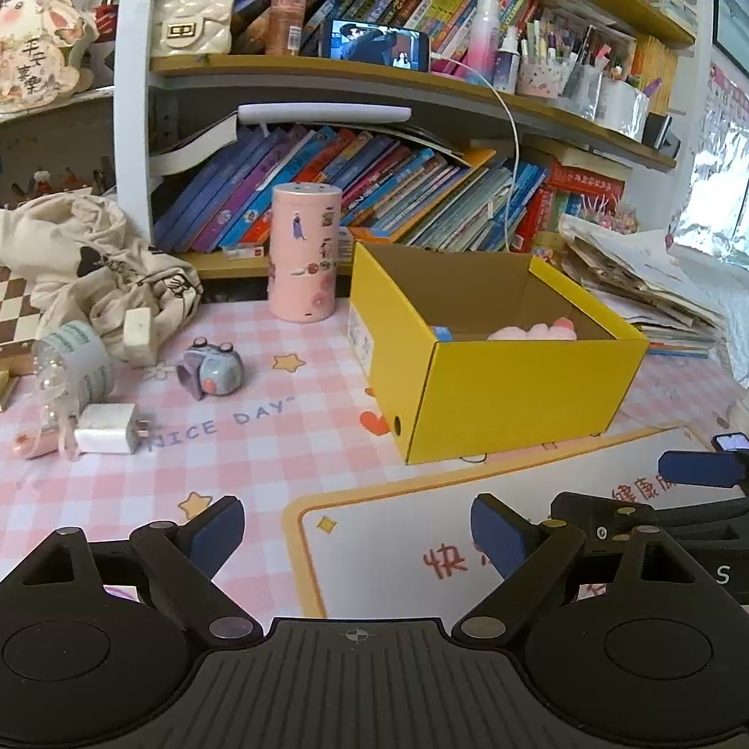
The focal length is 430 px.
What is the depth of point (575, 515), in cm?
16.9
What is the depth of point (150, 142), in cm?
53.7
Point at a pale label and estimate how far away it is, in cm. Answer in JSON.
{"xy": [75, 358], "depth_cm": 30.8}
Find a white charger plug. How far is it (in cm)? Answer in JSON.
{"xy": [108, 435], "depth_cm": 30.9}
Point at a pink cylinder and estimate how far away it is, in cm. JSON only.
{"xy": [303, 259], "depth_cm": 47.7}
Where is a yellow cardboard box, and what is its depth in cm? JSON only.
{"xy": [519, 392], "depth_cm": 33.3}
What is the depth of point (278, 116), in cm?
42.3
